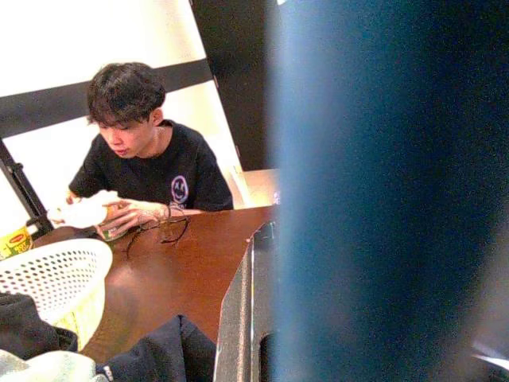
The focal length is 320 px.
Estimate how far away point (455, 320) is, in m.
0.08
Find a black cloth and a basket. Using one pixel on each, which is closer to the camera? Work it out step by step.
Black cloth: at (184, 175), depth ~ 95.2 cm
Basket: at (62, 274), depth ~ 56.6 cm
Depths: 56.6 < 95.2
Answer: basket
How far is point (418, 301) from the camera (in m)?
0.08
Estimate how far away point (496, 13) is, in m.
0.05
